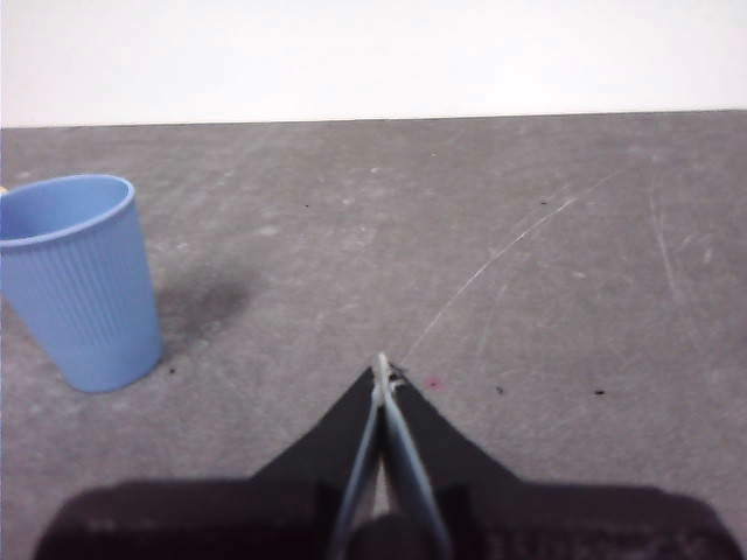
How far back from the lens is the ribbed blue plastic cup?
=> 10.2 in
Whether the ribbed blue plastic cup is to the gripper's right. Yes or no?
=> no
